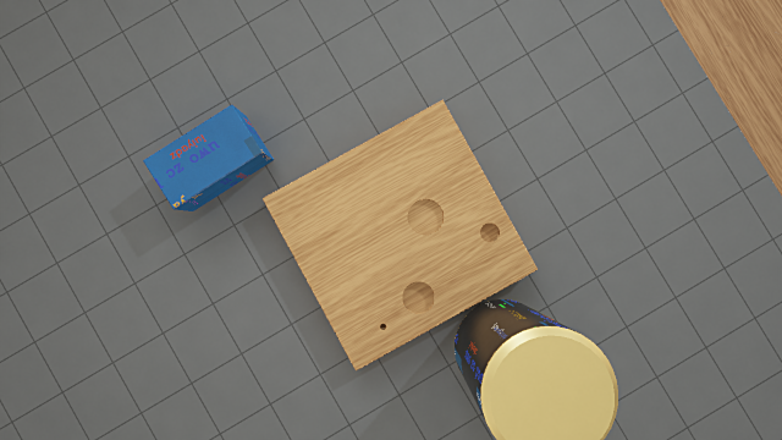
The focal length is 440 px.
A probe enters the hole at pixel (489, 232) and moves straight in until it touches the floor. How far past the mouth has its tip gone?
0.6 cm
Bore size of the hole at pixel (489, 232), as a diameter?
1.5 cm
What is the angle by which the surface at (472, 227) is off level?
0°
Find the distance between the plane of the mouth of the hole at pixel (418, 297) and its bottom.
0.6 cm
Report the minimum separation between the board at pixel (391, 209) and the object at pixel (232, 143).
2.4 cm
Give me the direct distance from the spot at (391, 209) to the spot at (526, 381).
15.2 cm
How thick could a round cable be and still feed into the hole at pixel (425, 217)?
2.7 cm
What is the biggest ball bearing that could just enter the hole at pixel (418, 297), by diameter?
2.4 cm
